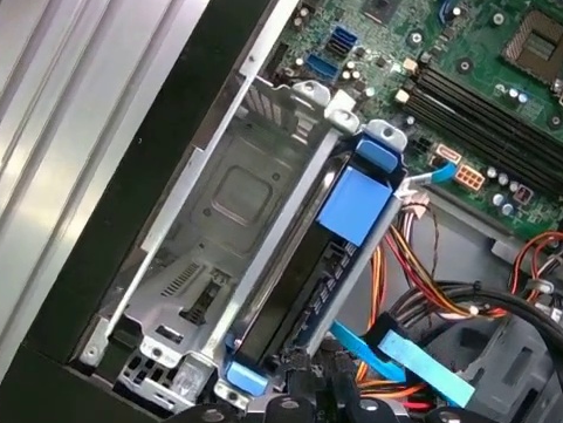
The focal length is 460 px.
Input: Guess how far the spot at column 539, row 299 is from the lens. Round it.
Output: From where the picture was taken, the spot at column 539, row 299 is about 30 cm away.
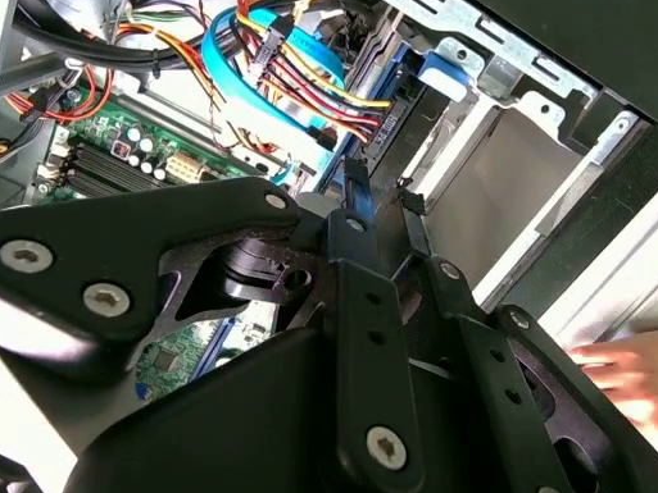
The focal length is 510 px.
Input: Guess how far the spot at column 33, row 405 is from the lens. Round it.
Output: From where the picture was taken, the spot at column 33, row 405 is about 6 cm away.
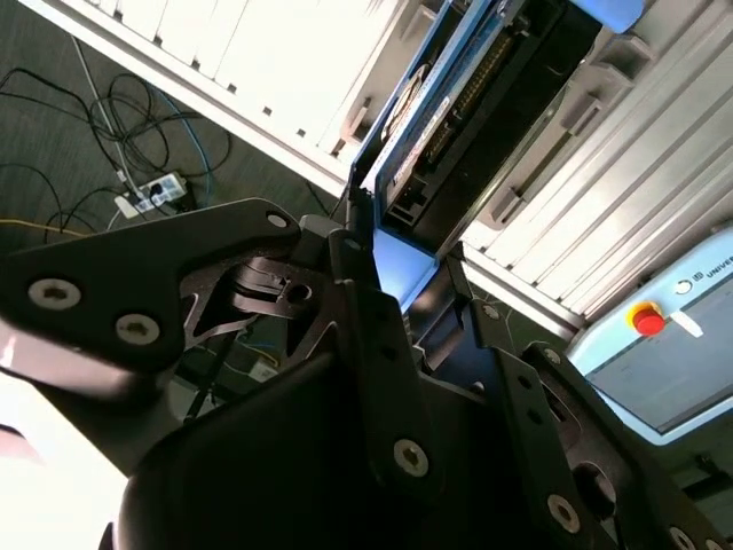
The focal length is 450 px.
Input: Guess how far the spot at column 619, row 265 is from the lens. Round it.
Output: From where the picture was taken, the spot at column 619, row 265 is about 52 cm away.
